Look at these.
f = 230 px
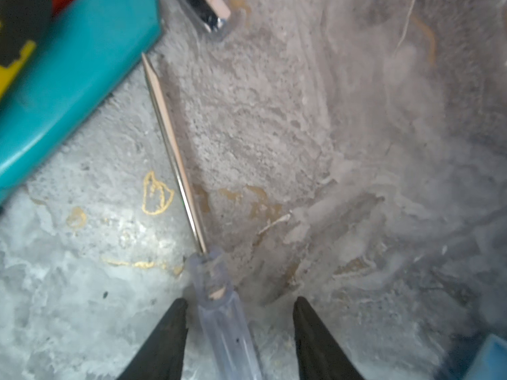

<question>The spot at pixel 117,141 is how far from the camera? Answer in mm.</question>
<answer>I'd say 85 mm.</answer>
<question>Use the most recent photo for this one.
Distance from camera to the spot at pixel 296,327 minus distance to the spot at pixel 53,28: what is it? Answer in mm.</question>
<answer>It's 34 mm farther away.</answer>
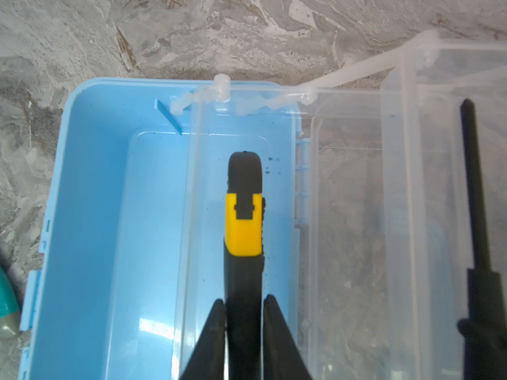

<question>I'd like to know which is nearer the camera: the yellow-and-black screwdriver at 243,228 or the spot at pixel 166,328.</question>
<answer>the yellow-and-black screwdriver at 243,228</answer>
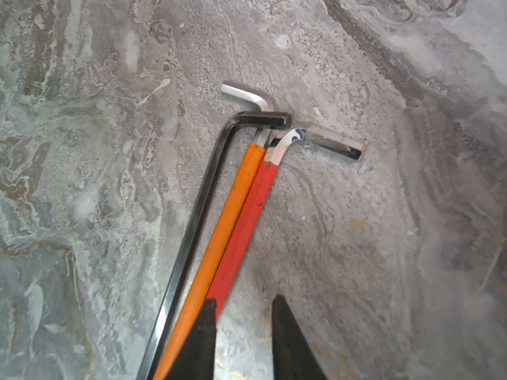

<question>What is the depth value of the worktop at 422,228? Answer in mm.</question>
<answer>Estimated at 130 mm.</answer>
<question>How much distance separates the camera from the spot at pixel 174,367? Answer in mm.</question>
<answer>62 mm from the camera.</answer>
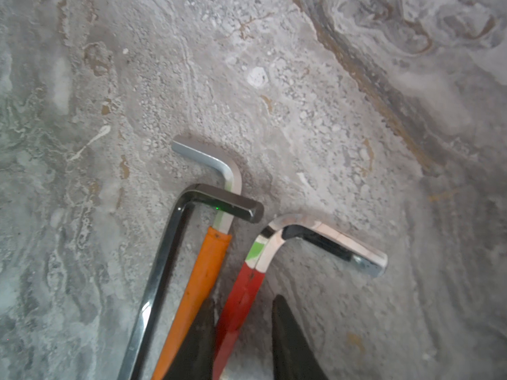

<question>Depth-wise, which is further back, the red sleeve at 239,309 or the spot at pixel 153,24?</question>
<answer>Looks like the spot at pixel 153,24.</answer>
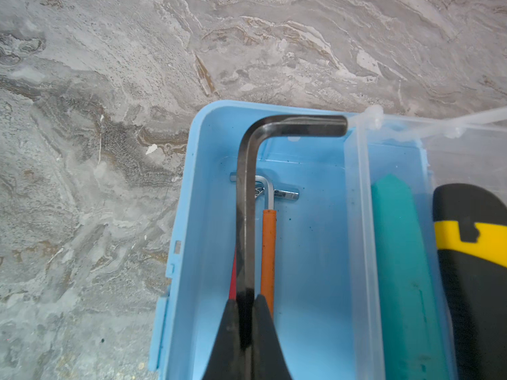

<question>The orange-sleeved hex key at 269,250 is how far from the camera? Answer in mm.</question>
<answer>174 mm from the camera.</answer>
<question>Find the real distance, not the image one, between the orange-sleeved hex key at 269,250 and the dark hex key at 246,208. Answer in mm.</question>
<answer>Straight line: 87 mm.</answer>
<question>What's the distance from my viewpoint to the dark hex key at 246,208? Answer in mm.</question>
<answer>97 mm, roughly.</answer>
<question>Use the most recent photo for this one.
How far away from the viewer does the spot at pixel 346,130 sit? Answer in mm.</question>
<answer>Somewhere near 106 mm.</answer>
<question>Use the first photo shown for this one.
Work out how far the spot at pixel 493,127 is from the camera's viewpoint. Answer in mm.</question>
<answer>Estimated at 99 mm.</answer>
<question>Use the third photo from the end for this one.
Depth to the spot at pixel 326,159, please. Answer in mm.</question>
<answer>Its depth is about 140 mm.</answer>
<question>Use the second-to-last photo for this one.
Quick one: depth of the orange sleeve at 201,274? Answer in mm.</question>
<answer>That's 97 mm.</answer>
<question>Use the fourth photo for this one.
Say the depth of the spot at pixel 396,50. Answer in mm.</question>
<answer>Its depth is about 109 mm.</answer>
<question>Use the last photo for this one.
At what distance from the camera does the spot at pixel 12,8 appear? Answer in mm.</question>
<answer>Maybe 240 mm.</answer>
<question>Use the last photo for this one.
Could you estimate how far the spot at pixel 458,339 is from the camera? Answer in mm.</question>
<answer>Approximately 120 mm.</answer>
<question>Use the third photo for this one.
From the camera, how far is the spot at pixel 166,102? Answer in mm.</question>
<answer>That's 155 mm.</answer>
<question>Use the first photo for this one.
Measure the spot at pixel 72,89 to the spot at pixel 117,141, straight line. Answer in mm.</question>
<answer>Roughly 21 mm in a straight line.</answer>
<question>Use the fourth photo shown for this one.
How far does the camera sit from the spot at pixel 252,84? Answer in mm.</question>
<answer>The depth is 113 mm.</answer>
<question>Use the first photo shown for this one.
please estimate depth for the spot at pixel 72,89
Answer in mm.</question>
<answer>Somewhere near 71 mm.</answer>
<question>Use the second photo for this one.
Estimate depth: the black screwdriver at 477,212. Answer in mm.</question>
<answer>Close to 93 mm.</answer>
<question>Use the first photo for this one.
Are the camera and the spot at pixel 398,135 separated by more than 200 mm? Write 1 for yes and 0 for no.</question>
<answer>0</answer>
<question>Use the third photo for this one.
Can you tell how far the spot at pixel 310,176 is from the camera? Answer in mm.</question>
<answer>139 mm or so.</answer>
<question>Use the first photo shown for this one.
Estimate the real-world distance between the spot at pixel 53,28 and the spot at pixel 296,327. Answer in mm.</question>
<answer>approx 139 mm</answer>
